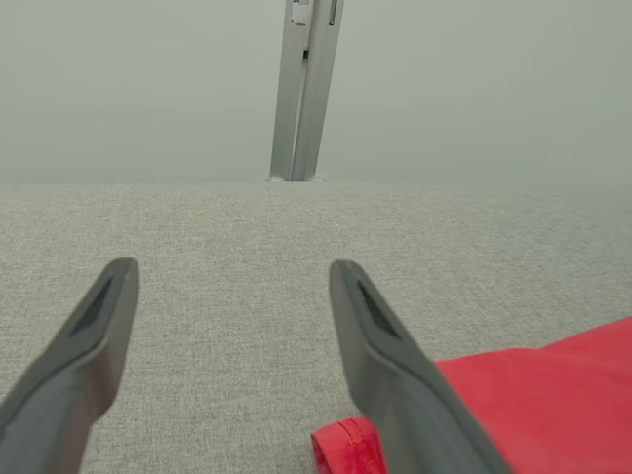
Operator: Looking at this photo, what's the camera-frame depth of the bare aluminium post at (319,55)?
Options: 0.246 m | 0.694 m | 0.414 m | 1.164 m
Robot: 0.694 m
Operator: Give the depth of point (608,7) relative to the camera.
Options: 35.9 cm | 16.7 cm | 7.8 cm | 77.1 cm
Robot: 77.1 cm
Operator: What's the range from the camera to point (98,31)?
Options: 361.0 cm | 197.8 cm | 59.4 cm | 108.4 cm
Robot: 59.4 cm
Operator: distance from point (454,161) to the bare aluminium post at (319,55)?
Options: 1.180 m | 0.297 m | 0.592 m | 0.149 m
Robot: 0.297 m
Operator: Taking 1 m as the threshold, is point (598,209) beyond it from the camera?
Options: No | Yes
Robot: No
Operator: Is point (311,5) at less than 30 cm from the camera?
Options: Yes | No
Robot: No
